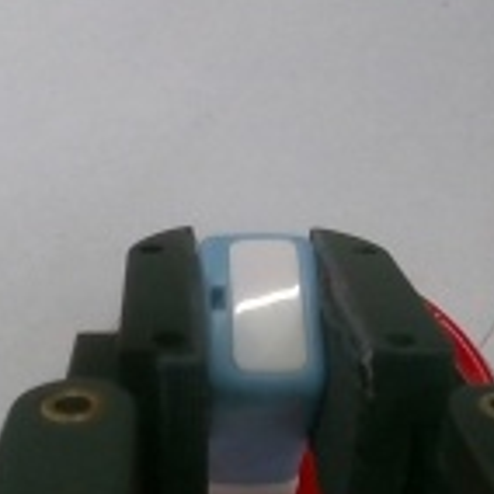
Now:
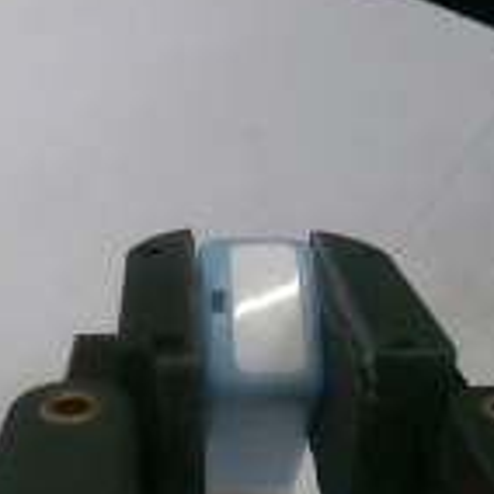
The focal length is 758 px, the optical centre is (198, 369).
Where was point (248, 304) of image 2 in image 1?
moved
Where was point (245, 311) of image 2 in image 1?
moved
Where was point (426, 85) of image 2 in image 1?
out of view
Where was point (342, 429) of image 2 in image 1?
on the gripper
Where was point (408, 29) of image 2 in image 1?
out of view
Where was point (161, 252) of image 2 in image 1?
on the gripper
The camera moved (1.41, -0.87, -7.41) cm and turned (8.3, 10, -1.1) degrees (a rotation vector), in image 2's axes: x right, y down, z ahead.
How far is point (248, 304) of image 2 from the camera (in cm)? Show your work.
In image 1: it moved, so can't triangulate
Estimated depth ~ 9.8 cm
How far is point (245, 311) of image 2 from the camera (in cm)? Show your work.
In image 1: it moved, so can't triangulate
Estimated depth ~ 9.7 cm
